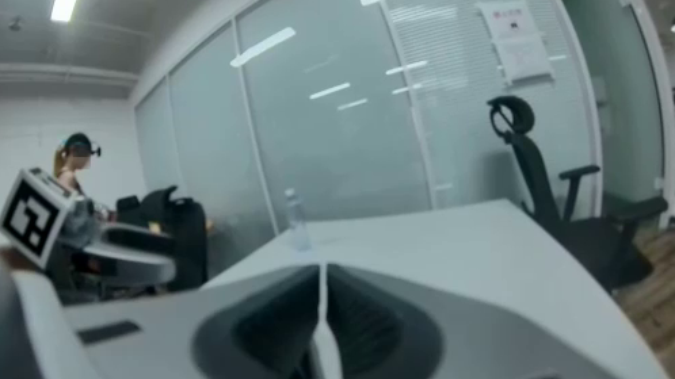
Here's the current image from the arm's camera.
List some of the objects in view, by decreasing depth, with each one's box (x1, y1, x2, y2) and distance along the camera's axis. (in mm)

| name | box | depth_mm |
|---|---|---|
| black office chair | [117, 185, 207, 291] | 770 |
| clear plastic bottle | [285, 188, 312, 252] | 722 |

